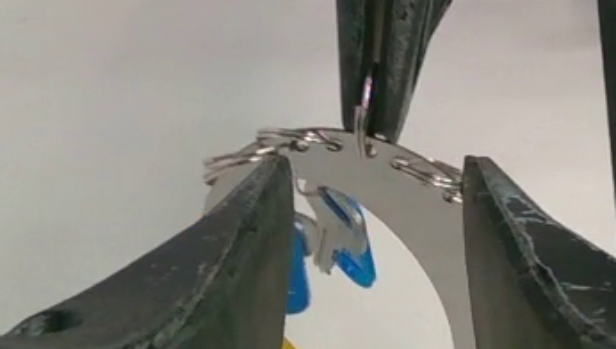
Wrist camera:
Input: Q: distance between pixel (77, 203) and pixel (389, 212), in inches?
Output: 13.2
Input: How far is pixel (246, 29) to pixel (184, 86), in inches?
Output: 2.5
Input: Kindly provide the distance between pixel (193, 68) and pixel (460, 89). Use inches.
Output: 7.5
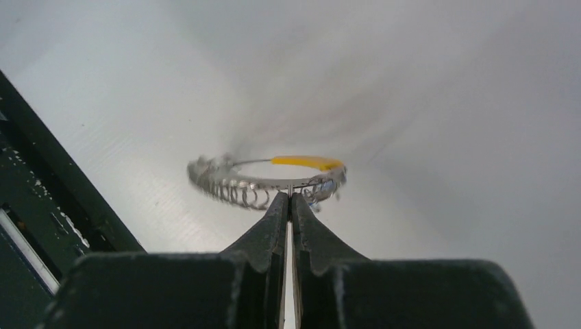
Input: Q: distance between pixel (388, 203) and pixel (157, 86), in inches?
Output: 10.5
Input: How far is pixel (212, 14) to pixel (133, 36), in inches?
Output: 3.6
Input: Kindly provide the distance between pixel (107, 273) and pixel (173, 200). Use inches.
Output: 11.3
